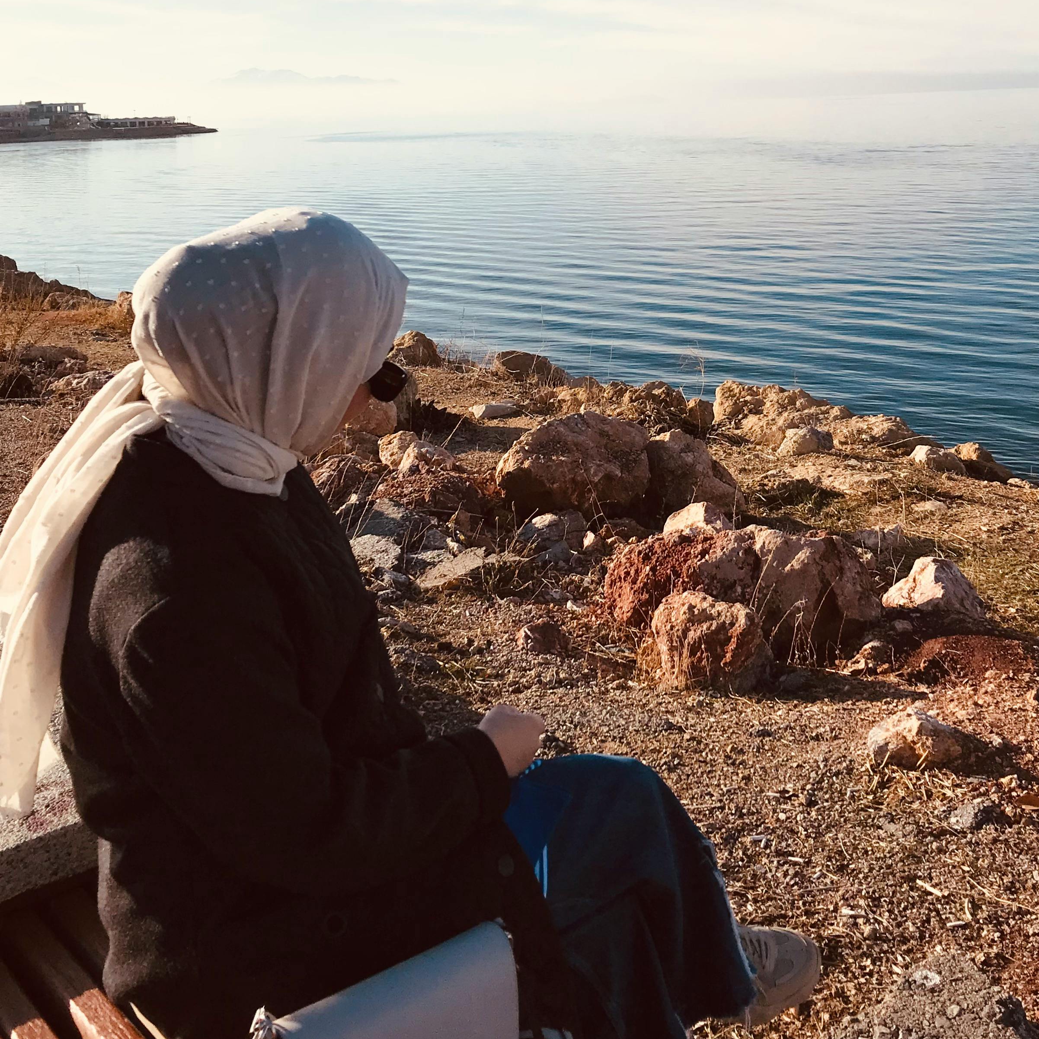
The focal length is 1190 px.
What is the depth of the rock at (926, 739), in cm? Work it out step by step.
Edges: (867, 737), (973, 744)
Real size ≈ 33.6 cm
Apparent size = √((973 − 867)² + (744 − 737)²) = 106 px
Distance from the camera = focal length × real size / apparent size = 1190 × 33.6 / 106 = 377.2 cm
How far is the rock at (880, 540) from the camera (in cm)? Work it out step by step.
Edges: (853, 544), (909, 539)
Real size ≈ 28.1 cm
Apparent size = √((909 − 853)² + (544 − 539)²) = 56 px
Distance from the camera = focal length × real size / apparent size = 1190 × 28.1 / 56 = 597.1 cm
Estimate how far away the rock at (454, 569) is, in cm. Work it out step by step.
Edges: (416, 584), (485, 561)
Real size ≈ 33.1 cm
Apparent size = √((485 − 416)² + (584 − 561)²) = 73 px
Distance from the camera = focal length × real size / apparent size = 1190 × 33.1 / 73 = 539.6 cm
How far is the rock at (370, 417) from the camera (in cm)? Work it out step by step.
Edges: (344, 422), (397, 422)
Real size ≈ 36.3 cm
Apparent size = 397 − 344 = 53 px
Distance from the camera = focal length × real size / apparent size = 1190 × 36.3 / 53 = 815.0 cm
